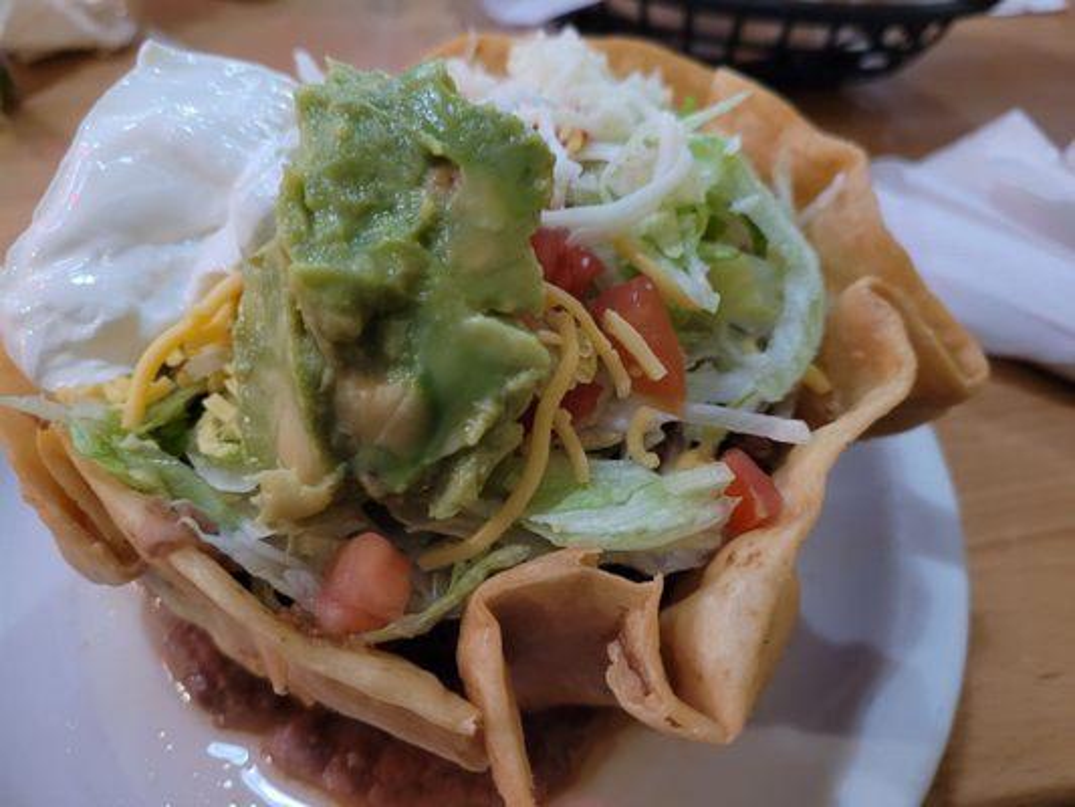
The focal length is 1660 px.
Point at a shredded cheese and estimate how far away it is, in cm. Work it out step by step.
Pixel: (531, 458)
Opposite edges: (466, 559), (573, 319)
Apparent size = sqrt((573 - 466)^2 + (559 - 319)^2) = 263 px
Actual size: about 4.9 cm
Distance = focal length * actual size / apparent size = 1660 * 4.9 / 263 = 30.9 cm
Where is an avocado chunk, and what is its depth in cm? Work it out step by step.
Pixel: (414, 265)
Opposite edges: (402, 75), (430, 479)
Apparent size = sqrt((430 - 402)^2 + (479 - 75)^2) = 405 px
Actual size: about 7.3 cm
Distance = focal length * actual size / apparent size = 1660 * 7.3 / 405 = 29.9 cm
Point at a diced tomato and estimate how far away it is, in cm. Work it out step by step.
Pixel: (654, 335)
Opposite edges: (624, 283), (678, 410)
Apparent size = sqrt((678 - 624)^2 + (410 - 283)^2) = 138 px
Actual size: about 2.8 cm
Distance = focal length * actual size / apparent size = 1660 * 2.8 / 138 = 33.7 cm
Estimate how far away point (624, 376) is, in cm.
32.4
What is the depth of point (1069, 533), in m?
0.404
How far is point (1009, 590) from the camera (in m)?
0.391
